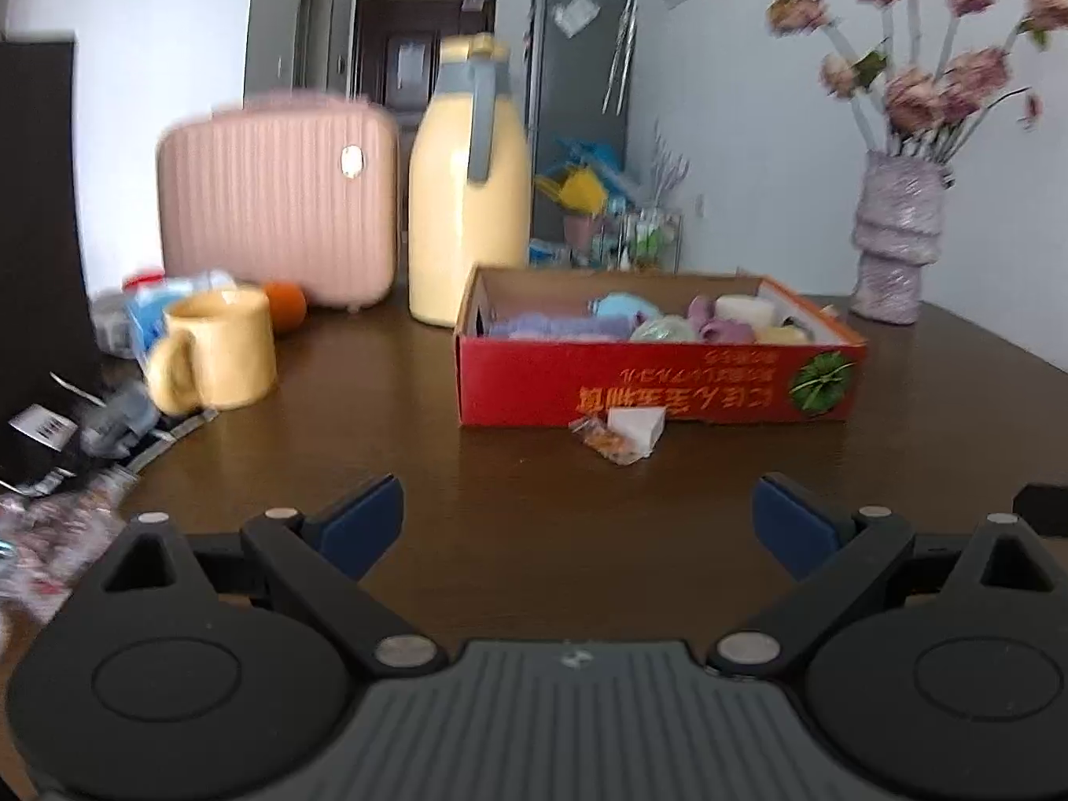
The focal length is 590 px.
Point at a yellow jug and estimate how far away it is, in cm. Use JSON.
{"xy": [472, 157], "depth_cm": 55.4}
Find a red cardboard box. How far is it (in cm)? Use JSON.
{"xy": [506, 381], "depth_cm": 41.5}
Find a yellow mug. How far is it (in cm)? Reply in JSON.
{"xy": [214, 356], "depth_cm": 39.9}
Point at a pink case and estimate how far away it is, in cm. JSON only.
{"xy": [267, 190], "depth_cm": 57.9}
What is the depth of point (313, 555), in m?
0.078
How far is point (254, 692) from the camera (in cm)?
4.5
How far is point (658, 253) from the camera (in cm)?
228.5
